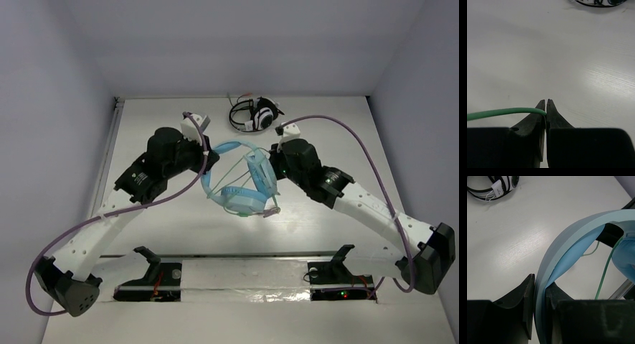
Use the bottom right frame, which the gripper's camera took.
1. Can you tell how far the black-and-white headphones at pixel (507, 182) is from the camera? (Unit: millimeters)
410 millimeters
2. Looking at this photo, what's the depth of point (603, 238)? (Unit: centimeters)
24.8 centimeters
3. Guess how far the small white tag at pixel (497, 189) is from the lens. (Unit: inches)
15.9 inches
